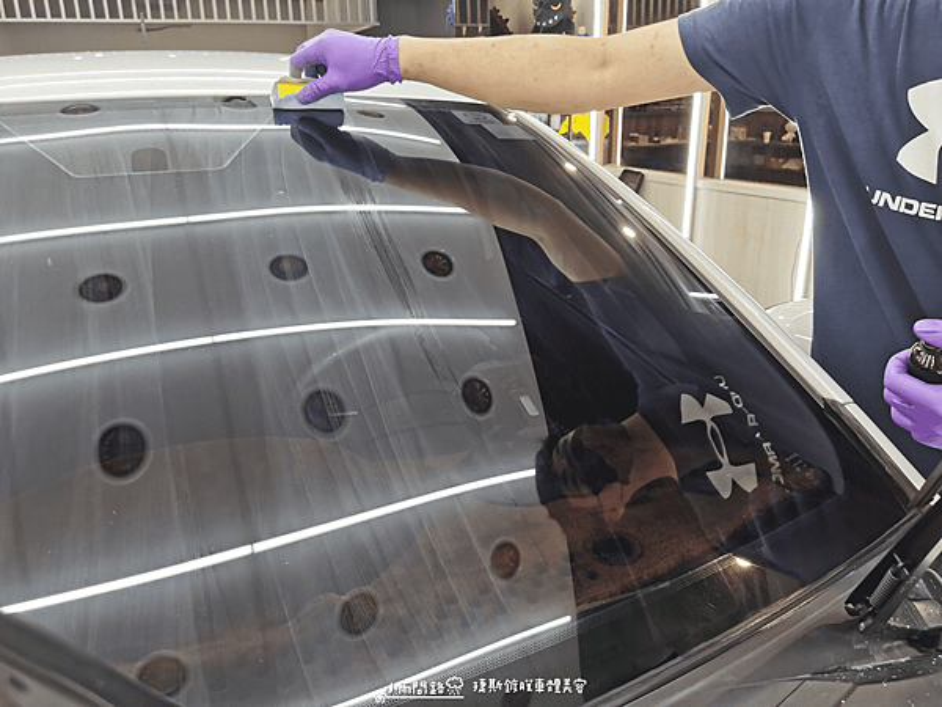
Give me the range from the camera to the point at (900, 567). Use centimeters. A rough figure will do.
Around 88cm.
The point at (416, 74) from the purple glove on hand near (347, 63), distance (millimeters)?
Roughly 156mm in a straight line.
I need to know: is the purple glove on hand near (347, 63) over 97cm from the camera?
Yes.
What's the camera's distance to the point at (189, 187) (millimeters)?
The point at (189, 187) sits about 1140mm away.
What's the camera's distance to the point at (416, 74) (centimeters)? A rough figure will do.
Around 155cm.
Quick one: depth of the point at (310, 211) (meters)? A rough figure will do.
I'd estimate 1.16m.
